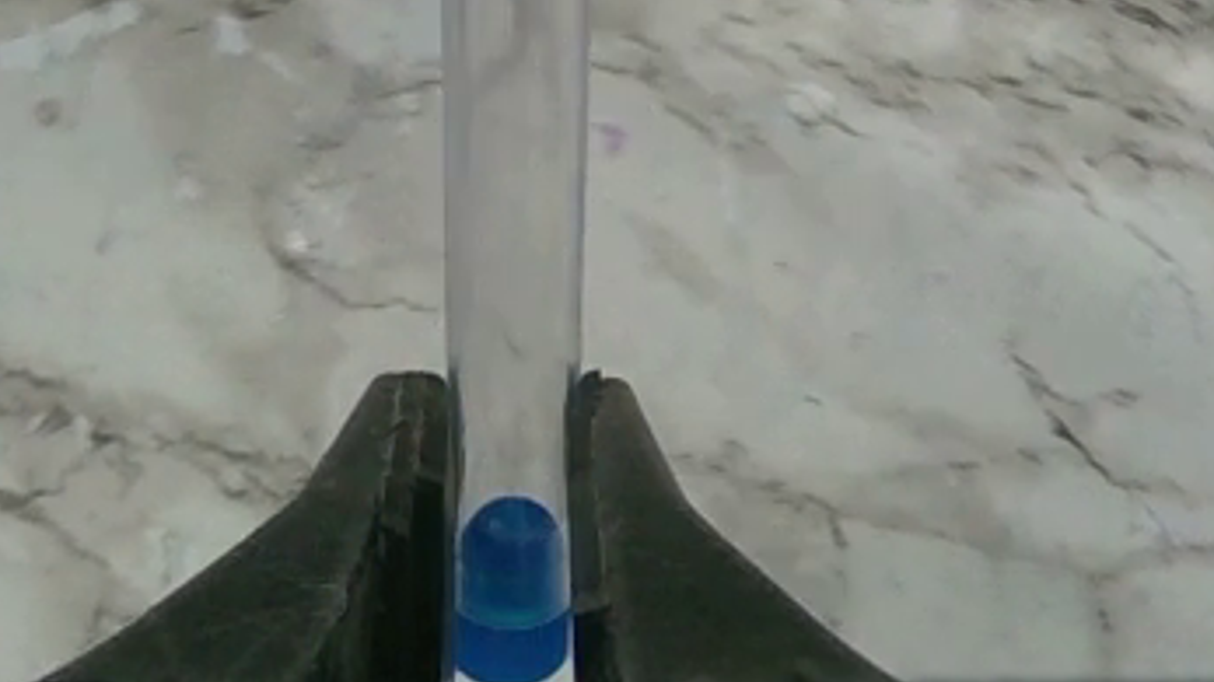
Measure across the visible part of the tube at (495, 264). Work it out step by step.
Actual size ≈ 2.2 cm
Endpoints: (446, 264), (579, 264)
Size in pixels = 579 - 446 = 133 px
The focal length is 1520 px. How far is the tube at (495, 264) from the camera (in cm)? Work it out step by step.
Distance from the camera = focal length · actual size / size in pixels = 1520 · 2.2 / 133 = 25.1 cm
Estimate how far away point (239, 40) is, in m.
0.265
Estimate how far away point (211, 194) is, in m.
0.267
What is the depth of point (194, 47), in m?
0.267
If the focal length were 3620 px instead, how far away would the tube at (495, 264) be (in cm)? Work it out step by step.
Distance from the camera = focal length · actual size / size in pixels = 3620 · 2.2 / 133 = 59.9 cm
